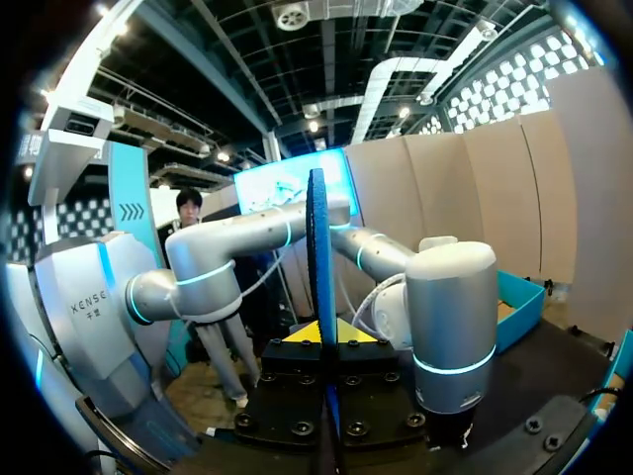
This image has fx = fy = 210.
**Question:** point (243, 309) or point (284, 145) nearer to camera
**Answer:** Point (243, 309).

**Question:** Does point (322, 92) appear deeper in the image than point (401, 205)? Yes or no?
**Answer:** Yes.

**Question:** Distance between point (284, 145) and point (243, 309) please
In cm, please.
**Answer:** 567 cm.

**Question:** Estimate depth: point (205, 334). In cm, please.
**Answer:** 112 cm.

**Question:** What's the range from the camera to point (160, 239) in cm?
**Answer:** 179 cm.

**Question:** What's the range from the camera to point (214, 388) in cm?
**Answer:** 140 cm.

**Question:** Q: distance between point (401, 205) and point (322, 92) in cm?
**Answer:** 455 cm.

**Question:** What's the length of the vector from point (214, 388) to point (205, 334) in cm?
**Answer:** 87 cm.

